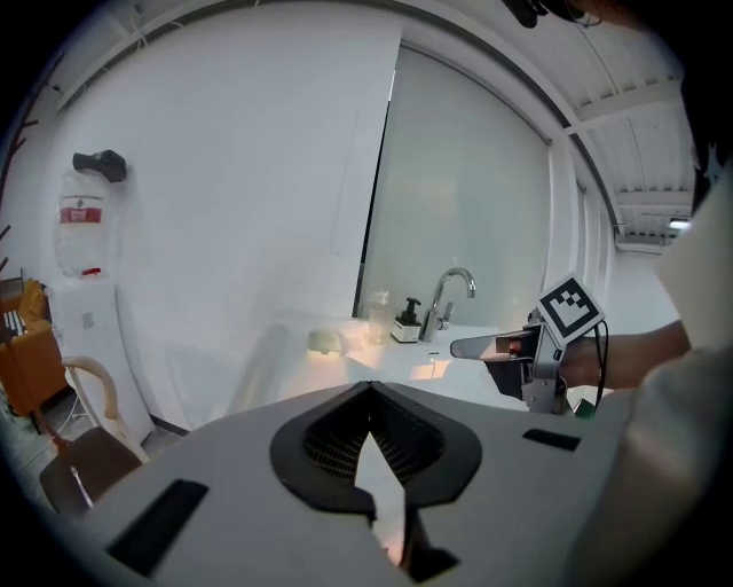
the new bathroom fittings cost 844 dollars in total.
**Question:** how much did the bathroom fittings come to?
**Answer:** 844 dollars

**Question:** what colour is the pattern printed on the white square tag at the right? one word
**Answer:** black

**Question:** Who is nearer to the camera, the point @ (325, 341) or the faucet @ (432, 320)?
**Answer:** point @ (325, 341)

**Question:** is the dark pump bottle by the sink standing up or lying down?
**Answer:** standing upright

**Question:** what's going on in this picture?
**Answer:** a gripper camera looks out over a white room with a sink and mirror, a water dispenser and a chair, while someone's arm reaches in with another gripper device on the right.

**Question:** How much distance separates the camera from the surface at (435, 377) (meters)? Just the number.
**Answer:** 0.529

